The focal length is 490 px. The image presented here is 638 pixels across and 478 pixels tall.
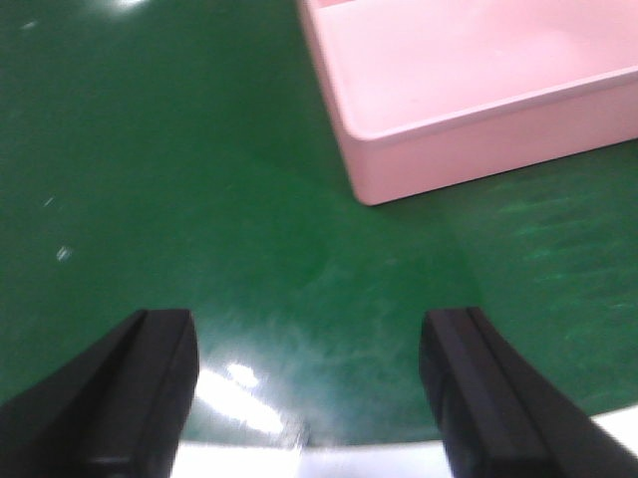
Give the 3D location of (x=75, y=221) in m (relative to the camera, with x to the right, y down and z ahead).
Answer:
(-0.179, 0.003, 0.386)

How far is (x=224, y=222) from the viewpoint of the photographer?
14.81 inches

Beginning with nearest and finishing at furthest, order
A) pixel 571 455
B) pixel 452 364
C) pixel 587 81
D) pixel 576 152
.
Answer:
pixel 571 455, pixel 452 364, pixel 587 81, pixel 576 152

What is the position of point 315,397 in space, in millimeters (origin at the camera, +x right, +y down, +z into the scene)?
(5, 113, 311)

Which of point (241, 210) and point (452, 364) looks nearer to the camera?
point (452, 364)

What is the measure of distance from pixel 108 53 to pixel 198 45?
0.086m

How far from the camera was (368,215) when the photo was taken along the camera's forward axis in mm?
369

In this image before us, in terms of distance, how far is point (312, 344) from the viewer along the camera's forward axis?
1.073 feet

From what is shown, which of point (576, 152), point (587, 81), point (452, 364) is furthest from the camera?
point (576, 152)

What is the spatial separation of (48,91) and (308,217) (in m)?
0.274

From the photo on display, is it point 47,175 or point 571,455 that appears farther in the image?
point 47,175

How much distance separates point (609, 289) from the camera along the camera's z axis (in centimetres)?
32.4

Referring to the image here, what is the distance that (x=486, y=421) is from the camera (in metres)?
0.078

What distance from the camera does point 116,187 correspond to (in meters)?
0.399

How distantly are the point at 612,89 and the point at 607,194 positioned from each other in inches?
3.29

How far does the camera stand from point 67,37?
48.4cm

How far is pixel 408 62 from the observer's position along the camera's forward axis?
43.0 cm

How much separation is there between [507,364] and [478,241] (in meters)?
0.273

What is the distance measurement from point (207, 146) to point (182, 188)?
4.3 centimetres

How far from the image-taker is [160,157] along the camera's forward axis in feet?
1.342

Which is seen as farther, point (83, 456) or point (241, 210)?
point (241, 210)

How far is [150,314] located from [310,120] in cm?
32.3

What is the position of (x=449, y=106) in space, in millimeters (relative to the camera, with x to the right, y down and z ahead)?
(115, -90, 403)
